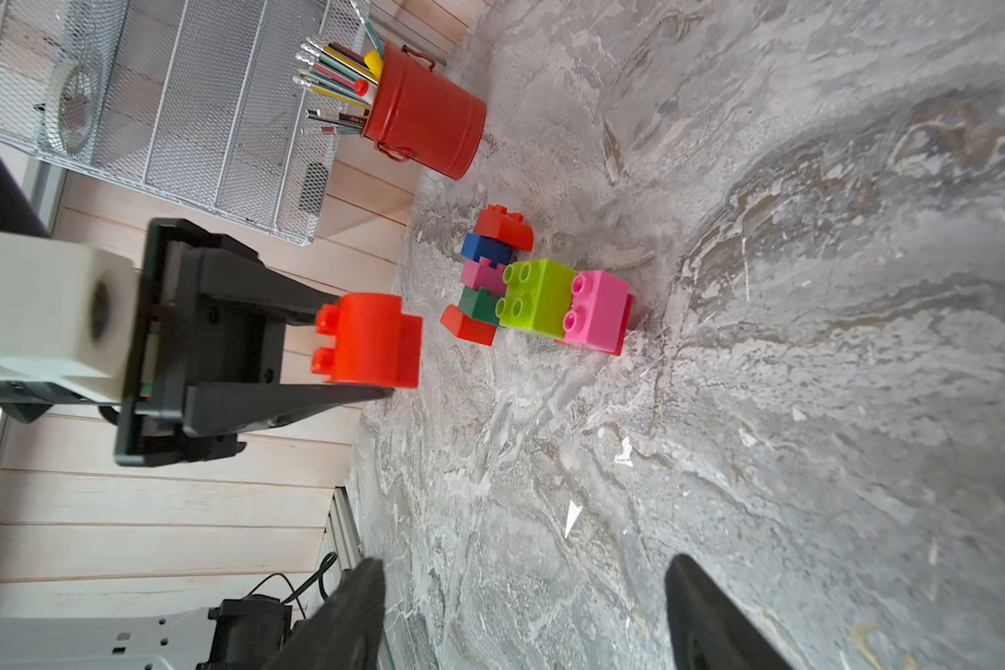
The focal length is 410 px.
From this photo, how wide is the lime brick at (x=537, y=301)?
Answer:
34 millimeters
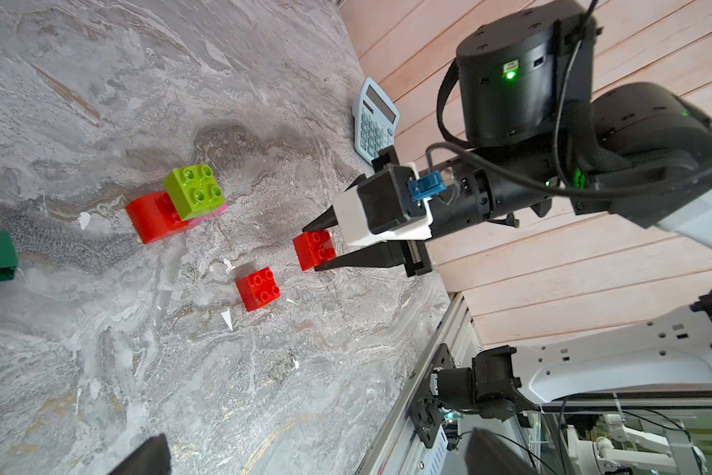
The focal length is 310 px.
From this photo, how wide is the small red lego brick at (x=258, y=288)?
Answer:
34 millimeters
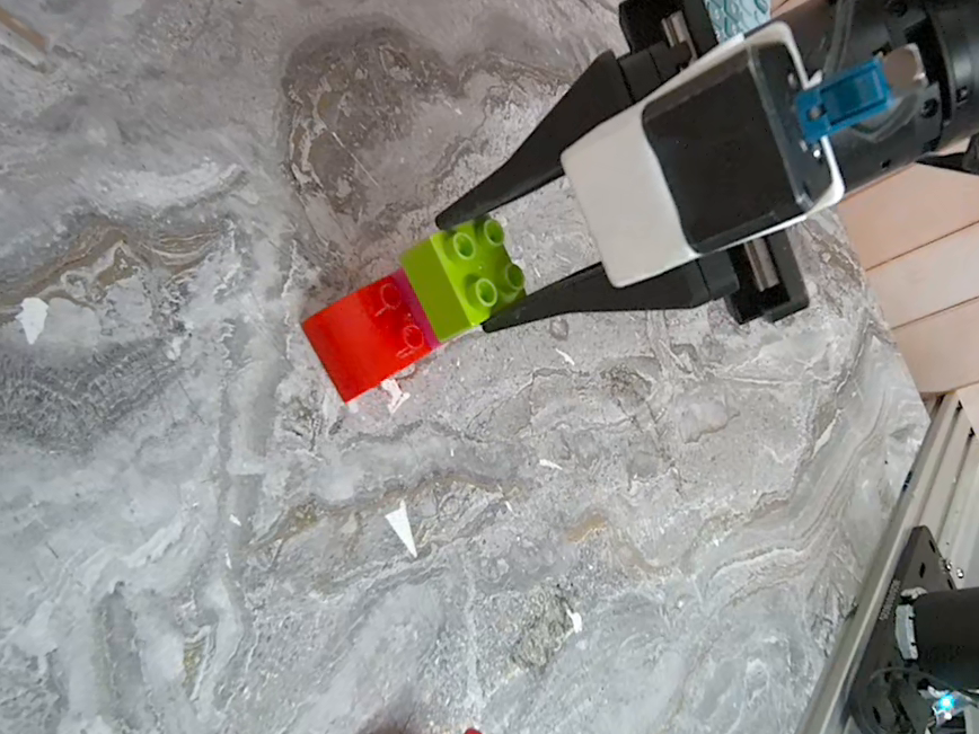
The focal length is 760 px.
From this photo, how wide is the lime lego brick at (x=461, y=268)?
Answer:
33 millimeters
